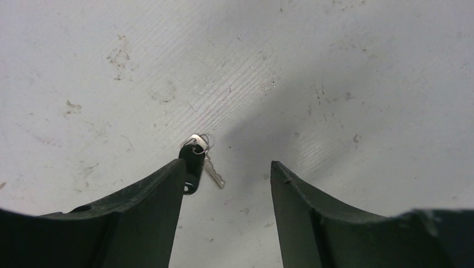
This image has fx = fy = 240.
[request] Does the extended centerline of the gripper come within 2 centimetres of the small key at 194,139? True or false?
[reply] False.
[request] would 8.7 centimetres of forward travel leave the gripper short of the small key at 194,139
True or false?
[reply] False.
